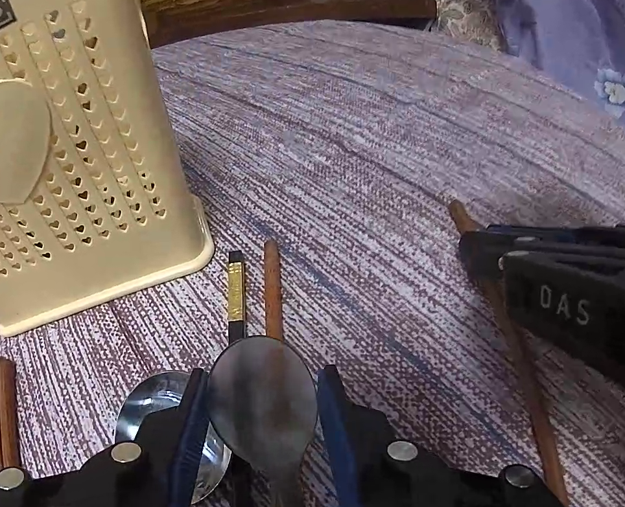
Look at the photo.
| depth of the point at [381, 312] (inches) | 6 |
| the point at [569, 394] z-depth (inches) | 5 |
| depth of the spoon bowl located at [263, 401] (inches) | 4 |
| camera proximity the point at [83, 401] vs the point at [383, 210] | point at [83, 401] |
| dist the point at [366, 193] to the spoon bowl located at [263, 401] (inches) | 5 |
